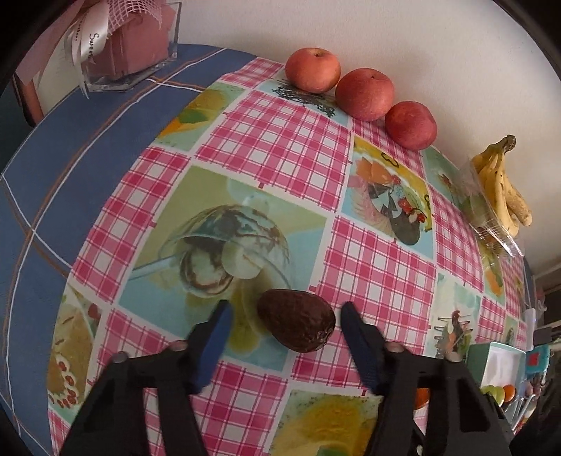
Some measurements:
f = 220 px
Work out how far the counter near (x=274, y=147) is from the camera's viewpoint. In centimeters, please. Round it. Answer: 17
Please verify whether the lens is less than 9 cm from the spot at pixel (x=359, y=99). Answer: No
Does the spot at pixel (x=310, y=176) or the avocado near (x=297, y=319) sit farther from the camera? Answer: spot at pixel (x=310, y=176)
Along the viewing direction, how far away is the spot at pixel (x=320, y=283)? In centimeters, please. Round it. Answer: 14
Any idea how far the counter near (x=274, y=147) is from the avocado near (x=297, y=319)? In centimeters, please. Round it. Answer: 14
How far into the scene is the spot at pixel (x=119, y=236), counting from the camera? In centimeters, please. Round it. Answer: 12
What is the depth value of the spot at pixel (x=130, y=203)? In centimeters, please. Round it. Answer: 13
